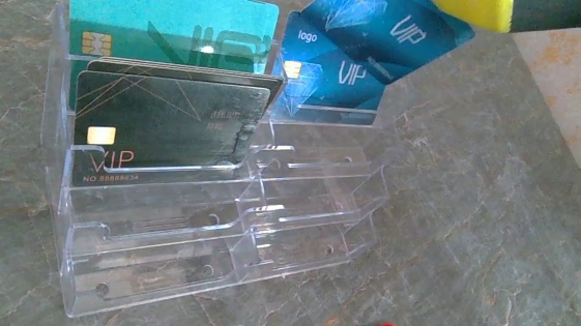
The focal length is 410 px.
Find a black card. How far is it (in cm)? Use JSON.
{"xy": [147, 120], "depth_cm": 17.2}
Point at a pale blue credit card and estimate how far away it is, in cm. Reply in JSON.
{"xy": [126, 16], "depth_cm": 15.8}
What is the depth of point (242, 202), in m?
0.272
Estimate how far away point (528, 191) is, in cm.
48.7
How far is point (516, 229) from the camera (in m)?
0.441
